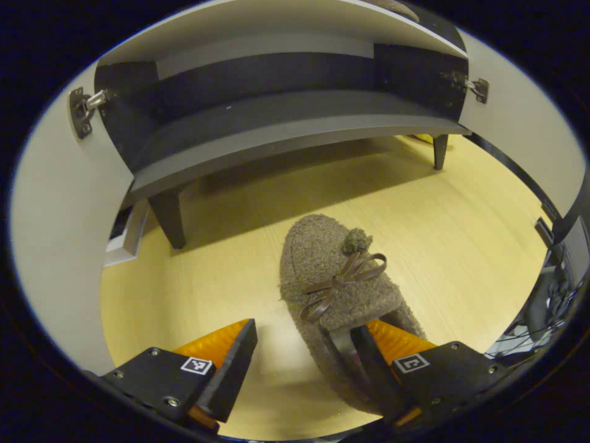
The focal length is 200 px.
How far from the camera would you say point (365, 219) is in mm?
239

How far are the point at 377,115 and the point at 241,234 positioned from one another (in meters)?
0.255

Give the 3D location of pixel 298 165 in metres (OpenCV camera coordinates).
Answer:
(0.006, -0.112, 0.332)

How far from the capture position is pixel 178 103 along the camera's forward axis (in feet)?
0.882

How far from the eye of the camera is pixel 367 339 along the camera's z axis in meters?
0.096

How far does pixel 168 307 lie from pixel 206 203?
18.4cm

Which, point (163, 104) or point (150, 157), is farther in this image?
point (163, 104)

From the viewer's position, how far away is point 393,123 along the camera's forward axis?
0.633 ft

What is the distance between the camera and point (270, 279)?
7.73 inches

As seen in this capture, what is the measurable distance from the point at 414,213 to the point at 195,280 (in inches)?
11.82

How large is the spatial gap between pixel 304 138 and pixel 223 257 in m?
0.174

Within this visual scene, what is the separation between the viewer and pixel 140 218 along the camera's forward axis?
0.262 m

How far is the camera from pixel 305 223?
156mm

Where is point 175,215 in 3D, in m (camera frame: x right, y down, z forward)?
(-0.144, -0.009, 0.206)

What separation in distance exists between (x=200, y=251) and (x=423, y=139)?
0.559 meters

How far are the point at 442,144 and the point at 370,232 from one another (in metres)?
0.255

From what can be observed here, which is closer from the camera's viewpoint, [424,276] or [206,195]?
[424,276]

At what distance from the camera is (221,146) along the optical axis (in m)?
0.171

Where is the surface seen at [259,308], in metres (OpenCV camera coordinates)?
(-0.035, 0.098, 0.175)

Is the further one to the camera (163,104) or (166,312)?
(163,104)

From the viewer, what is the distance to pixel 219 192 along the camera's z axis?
30.1 centimetres
